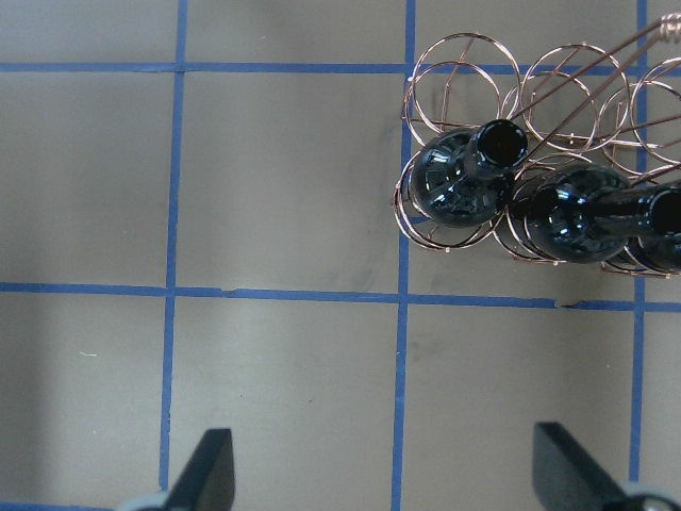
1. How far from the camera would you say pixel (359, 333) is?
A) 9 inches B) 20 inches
B
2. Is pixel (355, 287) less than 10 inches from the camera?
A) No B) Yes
A
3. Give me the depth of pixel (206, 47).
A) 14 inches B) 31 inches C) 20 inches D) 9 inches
C
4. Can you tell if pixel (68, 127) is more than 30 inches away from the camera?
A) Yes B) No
B
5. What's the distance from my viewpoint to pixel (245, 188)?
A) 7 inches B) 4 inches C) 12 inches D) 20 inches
D
